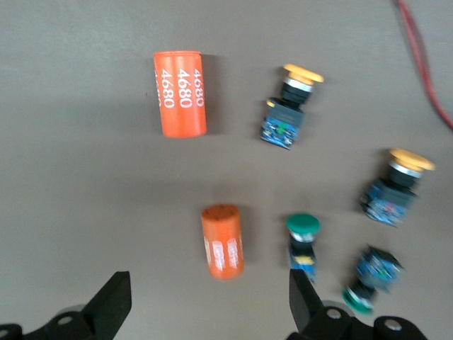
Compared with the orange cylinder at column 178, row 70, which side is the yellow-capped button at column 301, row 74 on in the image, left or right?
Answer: Right.
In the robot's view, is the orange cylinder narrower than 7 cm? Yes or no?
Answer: Yes.
